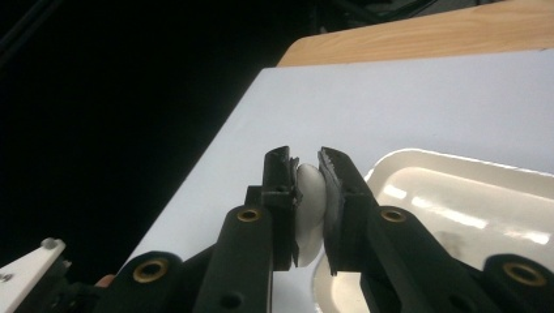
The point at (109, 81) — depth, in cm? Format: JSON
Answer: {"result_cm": 77.1}
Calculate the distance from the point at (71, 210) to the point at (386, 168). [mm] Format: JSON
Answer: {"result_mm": 880}
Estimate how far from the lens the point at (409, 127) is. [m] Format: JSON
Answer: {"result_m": 0.265}
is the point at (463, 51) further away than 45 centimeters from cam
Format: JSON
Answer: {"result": false}
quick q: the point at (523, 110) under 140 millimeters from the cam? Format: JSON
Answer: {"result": false}
